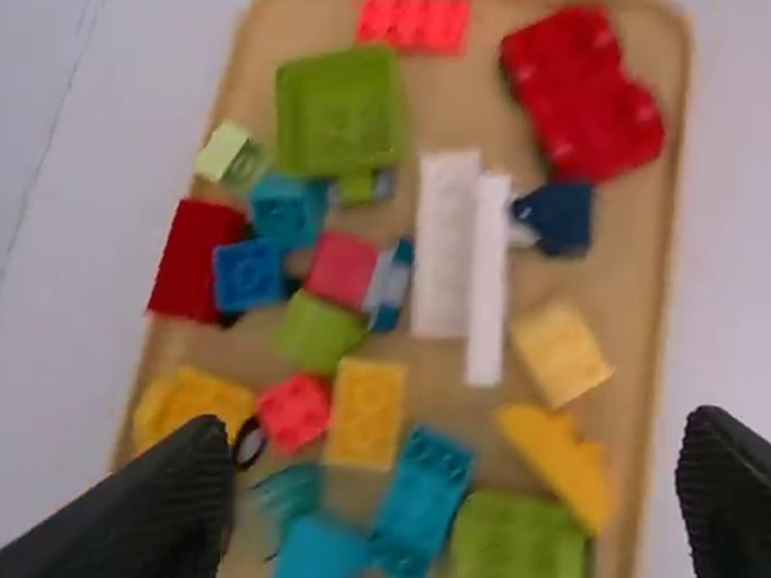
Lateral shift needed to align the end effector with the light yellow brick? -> right 4.9 cm
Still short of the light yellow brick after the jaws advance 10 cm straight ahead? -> yes
